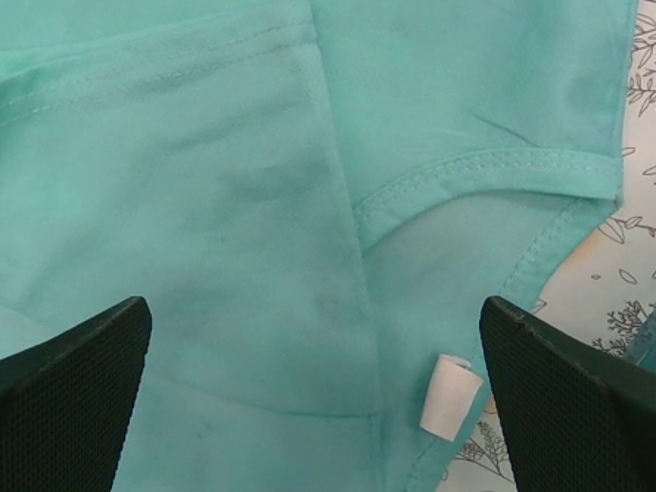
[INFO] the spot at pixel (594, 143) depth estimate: 7.5 inches
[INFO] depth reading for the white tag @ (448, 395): 8.0 inches
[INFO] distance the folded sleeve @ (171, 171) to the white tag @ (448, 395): 4.9 inches
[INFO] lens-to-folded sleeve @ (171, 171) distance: 8.0 inches
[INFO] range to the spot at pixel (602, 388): 3.5 inches
